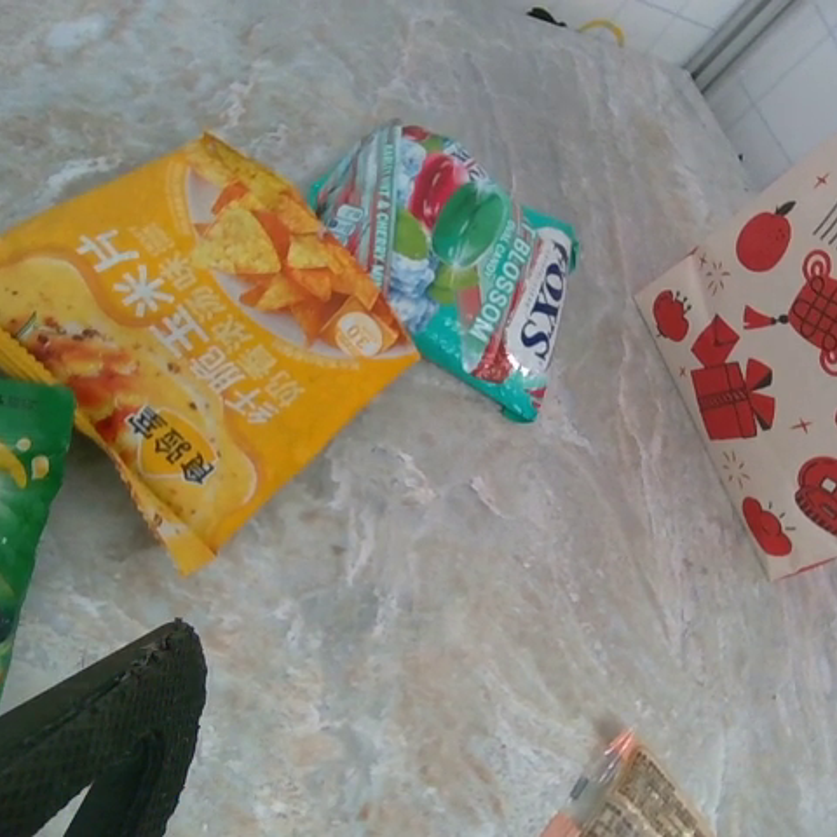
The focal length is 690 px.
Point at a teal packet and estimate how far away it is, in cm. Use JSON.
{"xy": [471, 265], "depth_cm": 34.0}
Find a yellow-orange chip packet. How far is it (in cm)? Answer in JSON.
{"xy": [215, 332], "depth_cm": 26.1}
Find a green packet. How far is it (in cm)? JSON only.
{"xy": [18, 422], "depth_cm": 20.6}
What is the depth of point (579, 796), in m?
0.285
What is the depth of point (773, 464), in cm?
39.9
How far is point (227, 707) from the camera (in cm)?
22.5
